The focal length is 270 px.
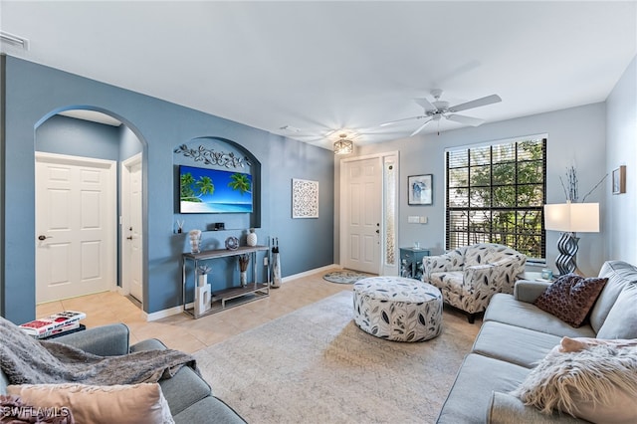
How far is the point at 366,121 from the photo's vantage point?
4.05m

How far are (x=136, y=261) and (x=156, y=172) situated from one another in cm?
145

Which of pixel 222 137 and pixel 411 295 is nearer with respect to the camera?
pixel 411 295

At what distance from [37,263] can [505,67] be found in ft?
19.5

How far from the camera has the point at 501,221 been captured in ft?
13.5

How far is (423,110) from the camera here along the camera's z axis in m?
3.62

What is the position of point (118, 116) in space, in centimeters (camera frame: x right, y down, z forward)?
(-214, -102, 293)

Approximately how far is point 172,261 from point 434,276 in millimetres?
3281

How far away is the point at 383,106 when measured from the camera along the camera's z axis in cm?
347

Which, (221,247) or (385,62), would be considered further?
(221,247)

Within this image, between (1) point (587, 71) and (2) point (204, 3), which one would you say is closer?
(2) point (204, 3)

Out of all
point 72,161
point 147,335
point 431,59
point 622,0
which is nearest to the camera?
point 622,0

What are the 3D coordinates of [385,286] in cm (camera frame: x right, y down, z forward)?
(73, 81, 298)

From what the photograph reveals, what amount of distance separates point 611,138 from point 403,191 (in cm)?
263

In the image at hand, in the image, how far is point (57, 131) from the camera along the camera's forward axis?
3717 mm

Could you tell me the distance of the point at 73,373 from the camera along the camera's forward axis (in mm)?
1211

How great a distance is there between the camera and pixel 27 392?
821 millimetres

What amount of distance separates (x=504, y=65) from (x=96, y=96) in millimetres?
3952

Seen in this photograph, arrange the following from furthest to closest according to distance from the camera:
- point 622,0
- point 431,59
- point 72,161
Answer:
point 72,161, point 431,59, point 622,0

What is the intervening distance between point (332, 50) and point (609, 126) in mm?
3329

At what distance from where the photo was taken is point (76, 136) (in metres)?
3.88

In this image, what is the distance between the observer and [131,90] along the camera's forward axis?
9.83 feet

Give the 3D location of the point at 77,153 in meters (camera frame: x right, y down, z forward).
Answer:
(-3.43, -0.83, 3.89)
